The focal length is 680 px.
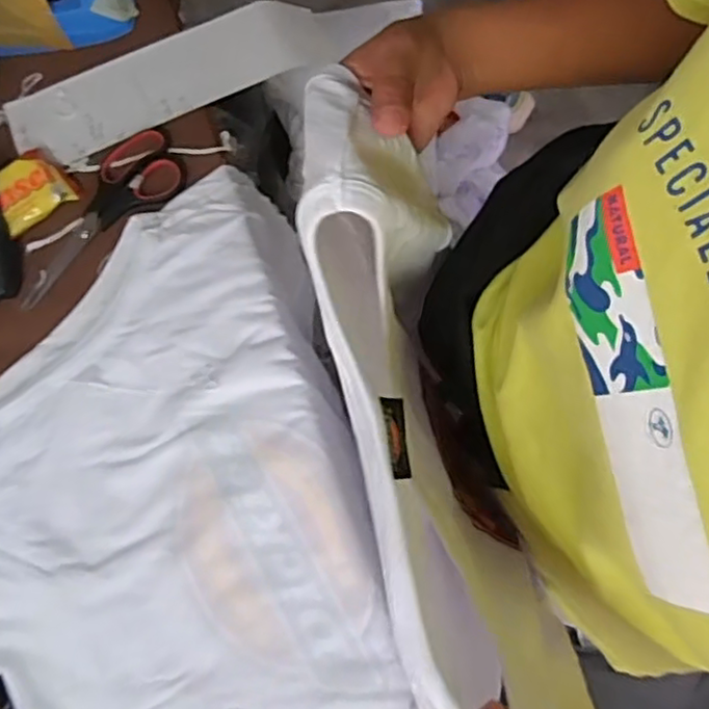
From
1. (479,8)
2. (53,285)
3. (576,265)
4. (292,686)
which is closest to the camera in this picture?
(576,265)

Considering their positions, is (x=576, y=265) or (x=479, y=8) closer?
(x=576, y=265)

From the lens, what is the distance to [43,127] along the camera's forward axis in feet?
1.920

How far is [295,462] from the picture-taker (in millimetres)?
533

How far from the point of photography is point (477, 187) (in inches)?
34.53

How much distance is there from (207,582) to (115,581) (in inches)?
2.61

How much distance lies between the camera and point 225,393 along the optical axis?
21.15 inches

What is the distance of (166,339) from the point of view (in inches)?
21.53

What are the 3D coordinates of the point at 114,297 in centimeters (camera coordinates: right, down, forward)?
(-19.7, -4.9, 55.2)

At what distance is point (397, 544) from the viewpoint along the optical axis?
32.0 centimetres

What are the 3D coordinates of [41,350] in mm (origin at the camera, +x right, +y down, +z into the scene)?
(-256, -6, 554)

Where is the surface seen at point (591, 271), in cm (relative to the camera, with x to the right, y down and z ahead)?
(9.5, -3.4, 27.2)

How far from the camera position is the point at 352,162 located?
0.981ft

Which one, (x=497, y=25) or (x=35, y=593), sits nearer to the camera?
(x=497, y=25)

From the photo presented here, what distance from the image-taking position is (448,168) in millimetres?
853

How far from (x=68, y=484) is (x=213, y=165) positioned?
0.284 m

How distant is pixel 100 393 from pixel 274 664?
0.236 meters

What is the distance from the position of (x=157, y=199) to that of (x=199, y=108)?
9.6 cm

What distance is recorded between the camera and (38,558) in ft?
1.718

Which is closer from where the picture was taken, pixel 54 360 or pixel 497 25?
pixel 497 25

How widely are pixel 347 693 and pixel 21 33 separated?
0.605 m

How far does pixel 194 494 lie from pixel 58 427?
121 millimetres

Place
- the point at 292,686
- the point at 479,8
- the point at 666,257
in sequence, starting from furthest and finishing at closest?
the point at 292,686 > the point at 479,8 > the point at 666,257
